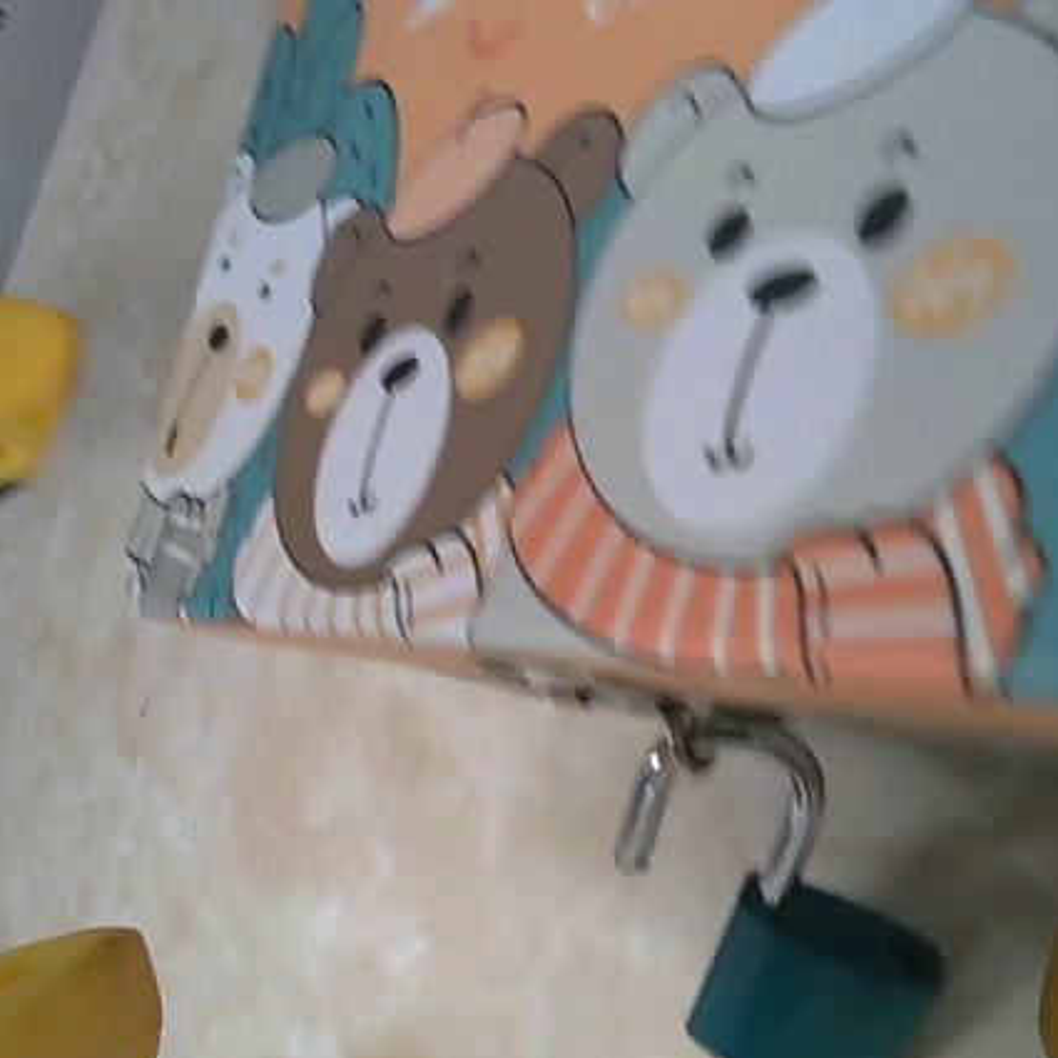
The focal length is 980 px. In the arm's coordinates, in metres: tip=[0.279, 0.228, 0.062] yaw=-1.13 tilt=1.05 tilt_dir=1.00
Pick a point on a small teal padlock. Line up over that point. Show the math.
Small teal padlock: pixel (815, 984)
Where the gripper would land: (767, 980)
Gap right in the picture ≈ 0.005 m
Gap up in the picture ≈ -0.001 m
Picture right, in the arm's axes = (cos(yaw), sin(yaw)) = (cos(-1.13), sin(-1.13)) = (0.427, -0.904)
Picture up, in the arm's axes = (-sin(yaw), cos(yaw)) = (0.904, 0.427)
Move = gap right × picture right + gap up × picture up = 0.005 × (0.427, -0.904) + (-0.001) × (0.904, 0.427) = (0.001, -0.005) m
Target = tip + move = (0.279, 0.228) + (0.001, -0.005) = (0.280, 0.223) m
Length of the move = √(0.001² + (-0.005)²) = 0.005 m
Lined up before moving (within 0.02 m)? 0.005 < 0.02, so yes
